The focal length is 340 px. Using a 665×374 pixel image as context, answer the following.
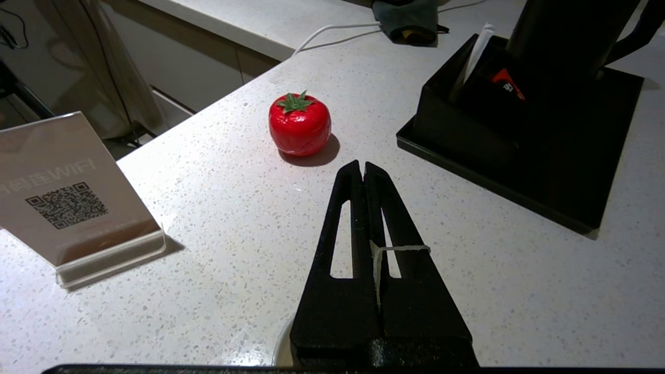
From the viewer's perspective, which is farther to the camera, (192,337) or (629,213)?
(629,213)

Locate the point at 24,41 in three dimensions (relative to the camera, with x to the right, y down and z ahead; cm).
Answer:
(-108.9, -52.8, 117.4)

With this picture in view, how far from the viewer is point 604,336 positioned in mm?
289

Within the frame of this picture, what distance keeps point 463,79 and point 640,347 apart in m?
0.34

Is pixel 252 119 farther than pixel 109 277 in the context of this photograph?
Yes

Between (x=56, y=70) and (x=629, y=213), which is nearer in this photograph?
(x=629, y=213)

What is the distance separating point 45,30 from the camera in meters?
1.22

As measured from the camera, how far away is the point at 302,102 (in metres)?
0.40

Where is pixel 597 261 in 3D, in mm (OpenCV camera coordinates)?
(264, 70, 335)

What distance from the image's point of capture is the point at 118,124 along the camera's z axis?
1.58m

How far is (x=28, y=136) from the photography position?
0.23 m

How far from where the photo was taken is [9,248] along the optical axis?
0.34m

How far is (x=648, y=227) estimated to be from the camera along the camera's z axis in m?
0.36

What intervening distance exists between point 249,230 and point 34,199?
17.9 centimetres

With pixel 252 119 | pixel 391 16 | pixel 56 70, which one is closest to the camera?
pixel 252 119

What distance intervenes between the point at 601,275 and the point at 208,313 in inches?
14.79

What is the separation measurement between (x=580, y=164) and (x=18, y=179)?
567mm

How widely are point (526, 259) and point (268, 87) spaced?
1.391 feet

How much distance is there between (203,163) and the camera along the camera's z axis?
423mm

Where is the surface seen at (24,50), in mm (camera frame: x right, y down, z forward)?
(-1108, -506, 1193)

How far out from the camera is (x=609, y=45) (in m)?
0.43

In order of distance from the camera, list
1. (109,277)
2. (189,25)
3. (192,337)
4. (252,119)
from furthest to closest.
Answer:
(189,25), (252,119), (109,277), (192,337)

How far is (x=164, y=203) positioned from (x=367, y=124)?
0.28 m
